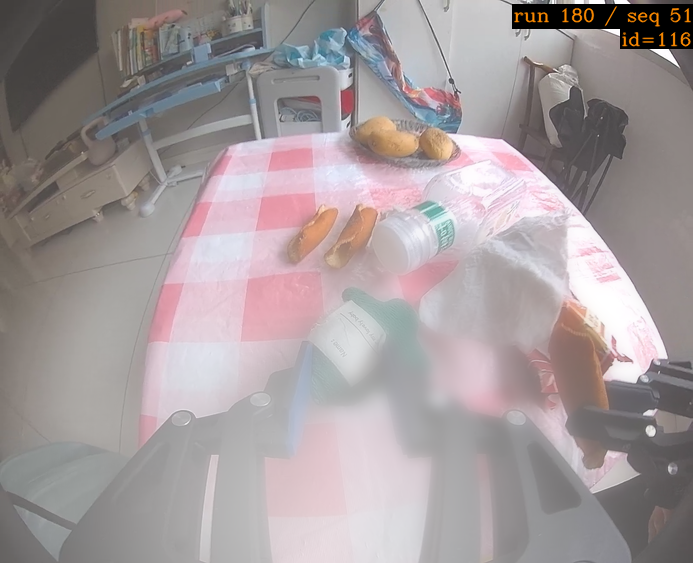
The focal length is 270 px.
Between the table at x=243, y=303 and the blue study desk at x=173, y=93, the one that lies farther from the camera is the blue study desk.
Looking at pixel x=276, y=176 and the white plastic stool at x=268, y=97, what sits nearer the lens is pixel x=276, y=176.
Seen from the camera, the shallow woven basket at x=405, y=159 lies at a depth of 29.3 cm.
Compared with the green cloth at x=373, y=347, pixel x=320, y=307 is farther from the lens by 5.8 cm.
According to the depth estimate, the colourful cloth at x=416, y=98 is 87.9 cm from the camera.
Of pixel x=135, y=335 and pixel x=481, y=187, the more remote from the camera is pixel x=135, y=335.
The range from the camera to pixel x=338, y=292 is 18.5 cm.
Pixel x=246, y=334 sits 16.2 cm from the camera.
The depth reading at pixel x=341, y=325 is 12.4 cm.
